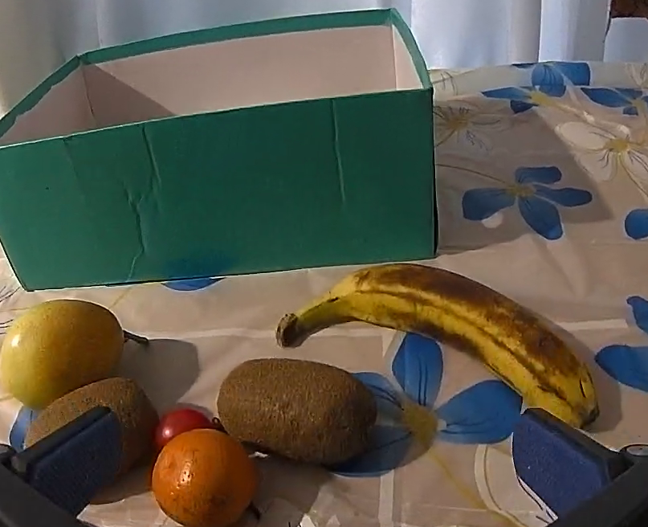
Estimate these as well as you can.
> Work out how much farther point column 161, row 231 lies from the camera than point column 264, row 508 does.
11.3 cm
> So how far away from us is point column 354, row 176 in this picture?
33.1 cm
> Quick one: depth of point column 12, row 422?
29.0 cm
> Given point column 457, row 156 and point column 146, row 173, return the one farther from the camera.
point column 457, row 156
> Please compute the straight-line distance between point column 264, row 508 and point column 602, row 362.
18.1 cm
